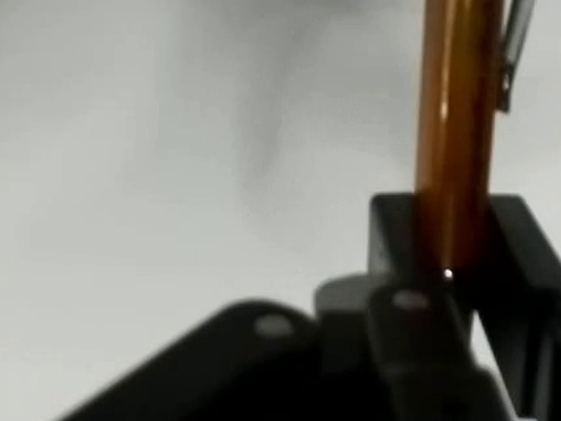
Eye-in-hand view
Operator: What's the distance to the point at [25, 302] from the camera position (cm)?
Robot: 29.4
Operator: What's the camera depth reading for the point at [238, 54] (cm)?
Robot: 24.3
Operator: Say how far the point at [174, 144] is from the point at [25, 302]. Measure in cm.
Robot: 7.5
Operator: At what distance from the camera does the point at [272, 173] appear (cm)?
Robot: 26.5
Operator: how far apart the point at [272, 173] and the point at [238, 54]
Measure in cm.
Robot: 3.8
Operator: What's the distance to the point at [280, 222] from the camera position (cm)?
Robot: 27.5
